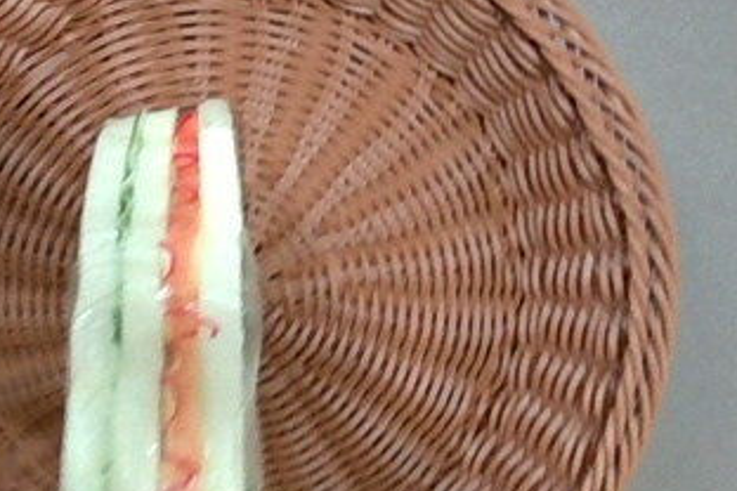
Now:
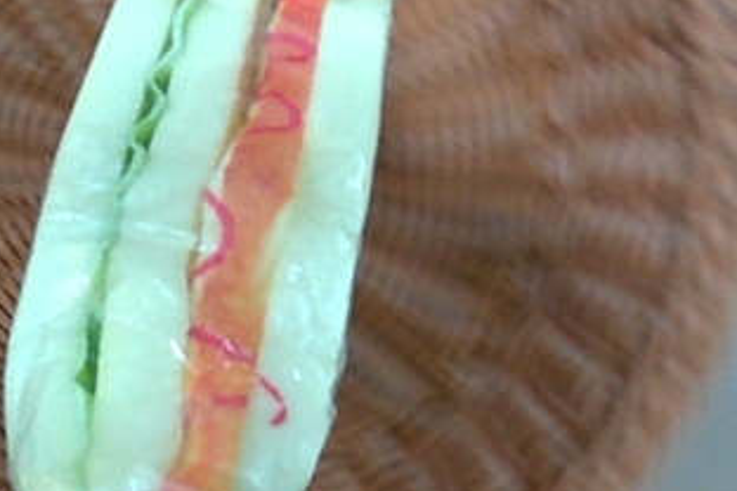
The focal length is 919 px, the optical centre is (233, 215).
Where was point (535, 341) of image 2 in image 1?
[520, 411]
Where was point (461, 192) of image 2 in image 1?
[454, 302]
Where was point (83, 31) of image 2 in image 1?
hidden
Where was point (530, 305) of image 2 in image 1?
[513, 384]
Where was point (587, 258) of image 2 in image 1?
[552, 345]
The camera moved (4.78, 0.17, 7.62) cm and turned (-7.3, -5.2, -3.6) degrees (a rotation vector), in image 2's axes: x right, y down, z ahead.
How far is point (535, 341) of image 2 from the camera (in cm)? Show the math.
Same point in image 1: (520, 411)
Lens distortion: small
Without the rotation = (520, 411) rotated by (7.3, 5.2, 3.6) degrees = (598, 316)
Disparity in x = 598 − 535 = 63 px
Pixels from centre = 598 − 233 = 365 px
Depth = (focal length × move right − pixels from centre × move ahead) / disparity = (919 × 4.78 − 365 × 7.62) / 63 = (4392.82 − 2781.3) / 63 = 1611.52 / 63 = 25.6 cm
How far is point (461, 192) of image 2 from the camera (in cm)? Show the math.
Same point in image 1: (454, 302)
Lens distortion: small
Without the rotation = (454, 302) rotated by (7.3, 5.2, 3.6) degrees = (541, 202)
Disparity in x = 541 − 461 = 80 px
Pixels from centre = 541 − 233 = 308 px
Depth = (focal length × move right − pixels from centre × move ahead) / disparity = (919 × 4.78 − 308 × 7.62) / 80 = (4392.82 − 2346.96) / 80 = 2045.86 / 80 = 25.6 cm
